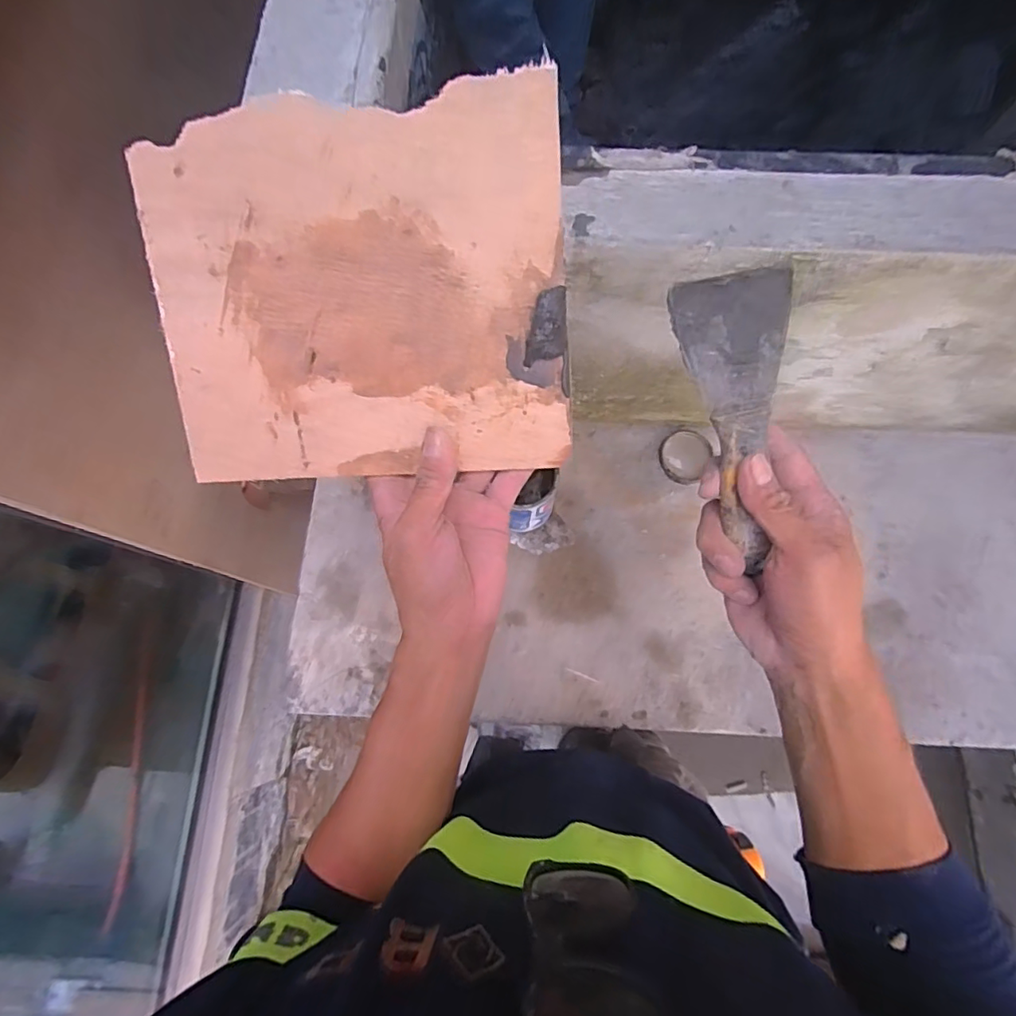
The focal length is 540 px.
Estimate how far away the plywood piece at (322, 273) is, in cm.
31.4
